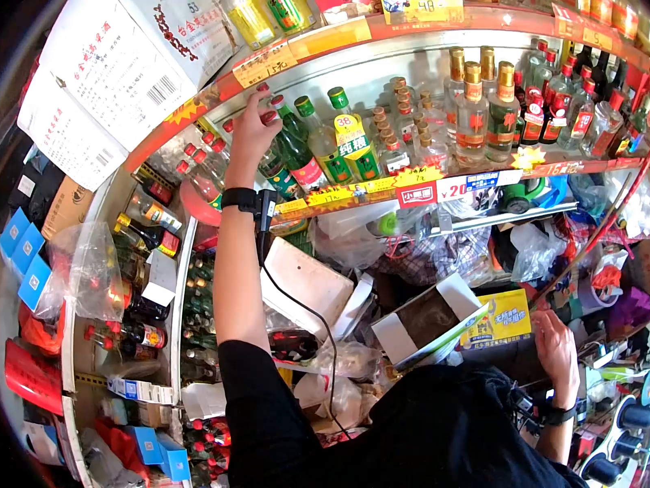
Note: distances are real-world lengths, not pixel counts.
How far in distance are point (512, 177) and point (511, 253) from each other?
1.894 ft

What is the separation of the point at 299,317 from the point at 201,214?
21.52 inches

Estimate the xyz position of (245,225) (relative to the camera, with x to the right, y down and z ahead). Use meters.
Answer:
(-0.116, -0.027, 0.351)

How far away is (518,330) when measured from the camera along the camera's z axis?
98.3cm

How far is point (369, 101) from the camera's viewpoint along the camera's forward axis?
67.9 centimetres

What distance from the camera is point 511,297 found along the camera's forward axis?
106.4cm

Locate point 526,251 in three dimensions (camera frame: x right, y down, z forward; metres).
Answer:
(0.783, 0.024, 0.743)

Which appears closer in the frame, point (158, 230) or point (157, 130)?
point (157, 130)

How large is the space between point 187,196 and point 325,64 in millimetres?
700

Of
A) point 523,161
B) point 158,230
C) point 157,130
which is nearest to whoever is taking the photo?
point 157,130

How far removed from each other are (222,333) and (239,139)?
0.292m

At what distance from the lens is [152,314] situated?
0.690 metres

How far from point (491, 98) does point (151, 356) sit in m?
1.201

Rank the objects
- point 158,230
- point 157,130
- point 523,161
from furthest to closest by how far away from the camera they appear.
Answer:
point 158,230 → point 523,161 → point 157,130

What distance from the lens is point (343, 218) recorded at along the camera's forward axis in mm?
738

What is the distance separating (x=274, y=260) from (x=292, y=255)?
7.5 centimetres

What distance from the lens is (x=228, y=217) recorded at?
1.132ft

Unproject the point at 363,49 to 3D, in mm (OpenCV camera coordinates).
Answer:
(87, -531, 525)

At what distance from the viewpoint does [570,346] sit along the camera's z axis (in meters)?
0.248

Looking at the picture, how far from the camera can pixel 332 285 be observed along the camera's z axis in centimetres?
79.8

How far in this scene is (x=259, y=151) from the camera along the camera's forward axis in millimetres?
375
